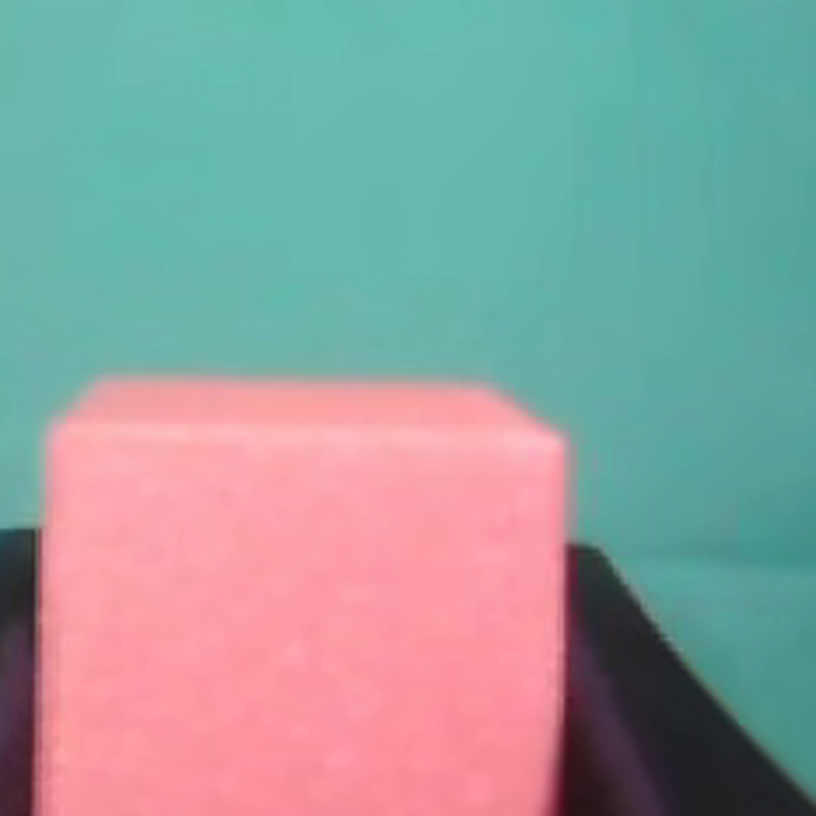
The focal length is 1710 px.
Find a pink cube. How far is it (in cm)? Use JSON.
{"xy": [302, 579], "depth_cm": 9.9}
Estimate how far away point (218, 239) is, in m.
0.316
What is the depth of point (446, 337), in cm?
31.2
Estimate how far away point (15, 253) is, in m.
0.315
